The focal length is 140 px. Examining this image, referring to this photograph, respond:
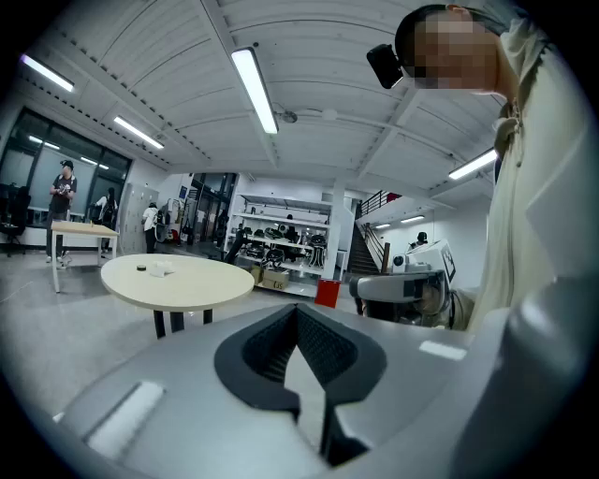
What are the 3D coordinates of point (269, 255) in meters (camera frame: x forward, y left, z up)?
(2.622, 0.568, -0.374)

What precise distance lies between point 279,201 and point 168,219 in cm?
399.7

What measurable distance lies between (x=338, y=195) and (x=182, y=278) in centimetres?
309.0

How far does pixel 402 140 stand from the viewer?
172.8cm

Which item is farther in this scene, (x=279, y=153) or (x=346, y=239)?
(x=346, y=239)

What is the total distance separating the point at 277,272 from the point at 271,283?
231 millimetres

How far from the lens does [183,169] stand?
341.2 centimetres

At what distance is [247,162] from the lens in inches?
128.62

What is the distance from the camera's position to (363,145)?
7.030 feet

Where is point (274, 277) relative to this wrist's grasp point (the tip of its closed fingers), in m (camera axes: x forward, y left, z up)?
(2.336, 0.444, -0.686)

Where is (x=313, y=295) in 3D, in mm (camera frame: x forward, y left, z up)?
(2486, -258, -1094)

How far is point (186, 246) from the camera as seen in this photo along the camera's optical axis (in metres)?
4.30

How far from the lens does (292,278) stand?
10.169ft

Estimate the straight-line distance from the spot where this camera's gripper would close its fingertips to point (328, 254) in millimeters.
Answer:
2431

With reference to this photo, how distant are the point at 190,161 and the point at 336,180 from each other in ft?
13.86

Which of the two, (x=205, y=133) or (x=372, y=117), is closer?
(x=372, y=117)

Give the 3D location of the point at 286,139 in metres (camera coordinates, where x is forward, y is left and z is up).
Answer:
(2.371, 0.231, 1.831)

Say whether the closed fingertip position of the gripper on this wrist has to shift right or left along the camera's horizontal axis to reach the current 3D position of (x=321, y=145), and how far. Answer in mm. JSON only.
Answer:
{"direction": "right", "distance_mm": 417}

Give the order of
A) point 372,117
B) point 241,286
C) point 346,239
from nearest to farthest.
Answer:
point 241,286 → point 372,117 → point 346,239

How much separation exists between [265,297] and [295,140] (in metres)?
2.95

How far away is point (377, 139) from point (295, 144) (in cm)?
151.0

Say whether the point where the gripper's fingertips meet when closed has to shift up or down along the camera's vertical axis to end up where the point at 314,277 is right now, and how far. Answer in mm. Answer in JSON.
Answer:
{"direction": "down", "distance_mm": 983}

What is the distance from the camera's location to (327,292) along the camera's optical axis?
2.24 metres

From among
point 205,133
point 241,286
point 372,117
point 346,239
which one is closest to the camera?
point 241,286

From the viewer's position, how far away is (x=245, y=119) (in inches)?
73.22

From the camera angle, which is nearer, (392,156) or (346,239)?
(392,156)

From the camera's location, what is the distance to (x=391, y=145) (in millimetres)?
1928
